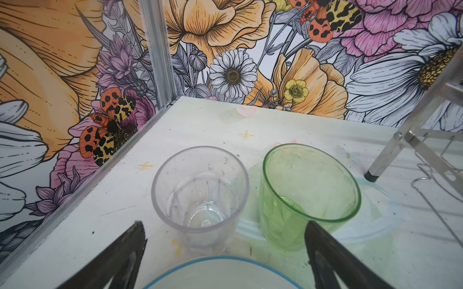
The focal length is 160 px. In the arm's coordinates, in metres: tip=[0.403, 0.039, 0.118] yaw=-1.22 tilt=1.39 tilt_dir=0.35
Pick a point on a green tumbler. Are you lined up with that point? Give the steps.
Green tumbler: at (330, 190)
Spot straight below the gripper: (221, 280)
Error right in the image ~ 0.110 m
Error up in the image ~ 0.058 m
Image right, in the arm's axes = (cos(yaw), sin(yaw)) = (cos(-1.22), sin(-1.22)) = (0.344, -0.939)
Image up, in the arm's axes = (-sin(yaw), cos(yaw)) = (0.939, 0.344)
Move = error right * image right + error up * image up = 0.110 * (0.344, -0.939) + 0.058 * (0.939, 0.344) = (0.092, -0.083) m
Goal = tip + move = (0.403, 0.039) + (0.092, -0.083) = (0.495, -0.044) m
Length of the move = sqrt(0.092**2 + (-0.083)**2) = 0.124 m
Lined up (within 0.02 m)? 0.124 >= 0.02, so no
